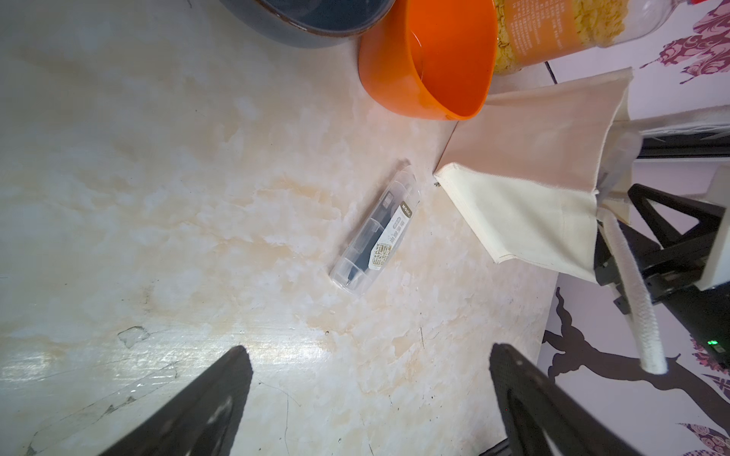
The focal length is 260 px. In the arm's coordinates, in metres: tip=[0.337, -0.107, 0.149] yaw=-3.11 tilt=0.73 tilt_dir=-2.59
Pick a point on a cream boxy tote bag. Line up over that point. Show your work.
Cream boxy tote bag: at (525, 158)
Going straight down, the gripper lands at: (262, 269)
Error right in the picture: about 0.221 m
Error up in the picture: about 0.084 m
Picture right, in the arm's axes = (cos(yaw), sin(yaw)) = (cos(-3.11), sin(-3.11)) = (-1.000, -0.032)
Picture up, in the arm's axes = (-sin(yaw), cos(yaw)) = (0.032, -1.000)
Move = error right * picture right + error up * picture up = 0.221 * (-1.000, -0.032) + 0.084 * (0.032, -1.000) = (-0.218, -0.091) m
New position = tip + move = (0.337, -0.107) + (-0.218, -0.091) = (0.119, -0.198) m
Length of the move = sqrt((-0.218)^2 + (-0.091)^2) = 0.236 m
Lined up before moving (within 0.02 m)? 0.236 >= 0.02, so no
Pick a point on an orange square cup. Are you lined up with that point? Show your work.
Orange square cup: at (434, 59)
Going straight down, the gripper lands at: (262, 269)
Error right in the picture: about 0.174 m
Error up in the picture: about 0.182 m
Picture right, in the arm's axes = (cos(yaw), sin(yaw)) = (cos(-3.11), sin(-3.11)) = (-1.000, -0.032)
Picture up, in the arm's axes = (-sin(yaw), cos(yaw)) = (0.032, -1.000)
Move = error right * picture right + error up * picture up = 0.174 * (-1.000, -0.032) + 0.182 * (0.032, -1.000) = (-0.168, -0.188) m
New position = tip + move = (0.337, -0.107) + (-0.168, -0.188) = (0.169, -0.295) m
Length of the move = sqrt((-0.168)^2 + (-0.188)^2) = 0.252 m
Lined up (within 0.02 m)? 0.252 >= 0.02, so no
